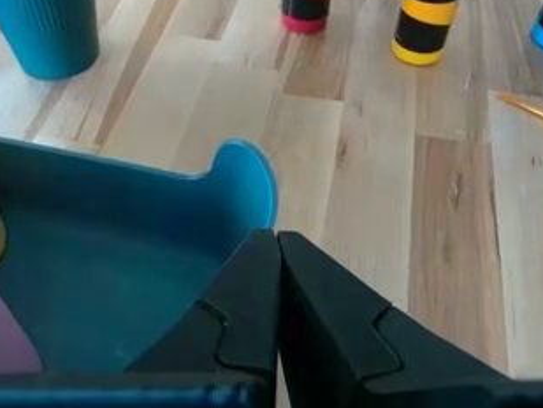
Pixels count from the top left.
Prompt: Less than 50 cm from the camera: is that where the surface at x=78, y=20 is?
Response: Yes

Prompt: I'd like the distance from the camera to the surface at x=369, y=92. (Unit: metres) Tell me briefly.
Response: The surface at x=369, y=92 sits 0.366 m from the camera.

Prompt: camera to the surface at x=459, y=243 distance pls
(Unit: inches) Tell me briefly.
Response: The camera is separated from the surface at x=459, y=243 by 11.8 in.

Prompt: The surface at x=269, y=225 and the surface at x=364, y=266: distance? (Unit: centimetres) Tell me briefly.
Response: Straight-line distance, the surface at x=269, y=225 to the surface at x=364, y=266: 9.8 cm.

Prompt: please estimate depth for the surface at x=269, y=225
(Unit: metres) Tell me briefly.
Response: The distance from the camera to the surface at x=269, y=225 is 0.204 m.

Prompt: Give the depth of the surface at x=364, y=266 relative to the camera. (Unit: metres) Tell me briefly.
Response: The camera is separated from the surface at x=364, y=266 by 0.288 m.

